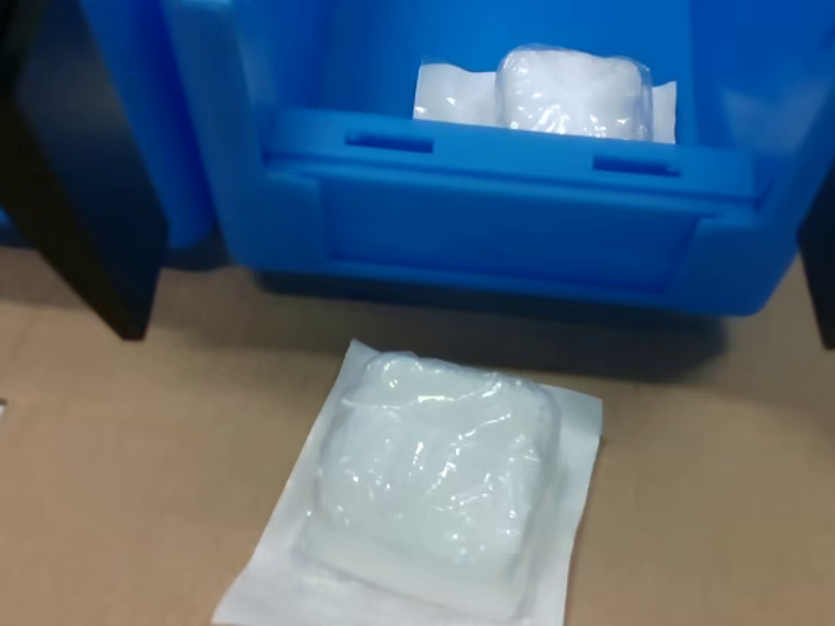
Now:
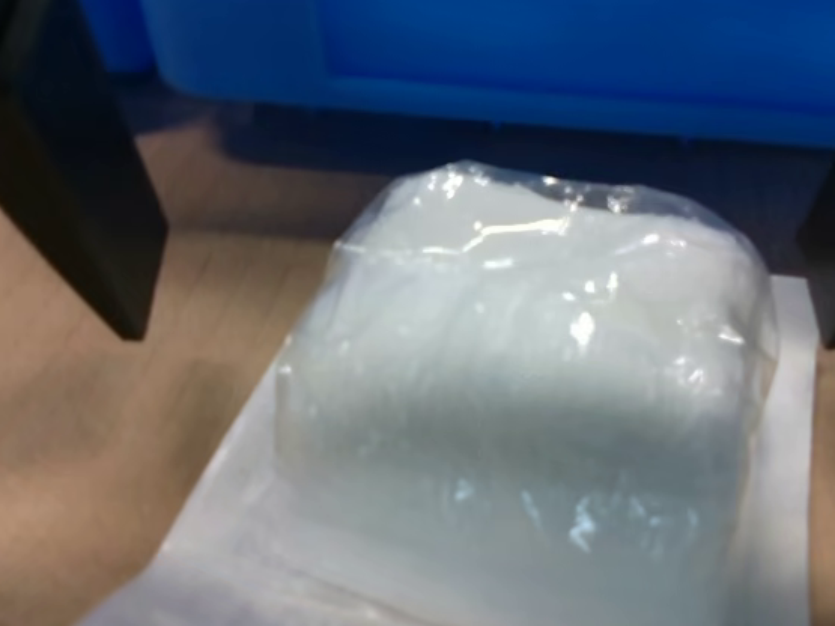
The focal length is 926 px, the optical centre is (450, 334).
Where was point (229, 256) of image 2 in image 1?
[272, 367]
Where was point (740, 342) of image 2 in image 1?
[538, 460]
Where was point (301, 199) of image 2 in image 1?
[312, 322]
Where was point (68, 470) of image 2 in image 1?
[201, 508]
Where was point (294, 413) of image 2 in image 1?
[324, 499]
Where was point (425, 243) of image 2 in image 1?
[387, 402]
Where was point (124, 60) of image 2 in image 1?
[202, 238]
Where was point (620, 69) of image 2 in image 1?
[500, 266]
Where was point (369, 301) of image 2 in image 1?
[359, 441]
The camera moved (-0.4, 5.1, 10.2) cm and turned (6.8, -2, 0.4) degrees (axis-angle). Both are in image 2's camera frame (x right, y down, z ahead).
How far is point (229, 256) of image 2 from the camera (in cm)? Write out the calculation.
In image 1: (272, 367)
Lens distortion: small
With the camera's turn undone = (272, 367) rotated by (-6.8, 2, -0.4) degrees = (304, 479)
Disparity in y = 479 − 256 = 223 px
Pixels from centre = 479 − 334 = 145 px
Depth = (focal length × move down − pixels from centre × move ahead) / disparity = (926 × 5.1 − 145 × 10.2) / 223 = (4722.6 − 1479) / 223 = 3243.6 / 223 = 14.5 cm
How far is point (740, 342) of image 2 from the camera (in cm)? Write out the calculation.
In image 1: (538, 460)
Lens distortion: small
With the camera's turn undone = (538, 460) rotated by (-6.8, 2, -0.4) degrees = (575, 574)
Disparity in y = 574 − 342 = 232 px
Pixels from centre = 574 − 334 = 240 px
Depth = (focal length × move down − pixels from centre × move ahead) / disparity = (926 × 5.1 − 240 × 10.2) / 232 = (4722.6 − 2448) / 232 = 2274.6 / 232 = 9.8 cm
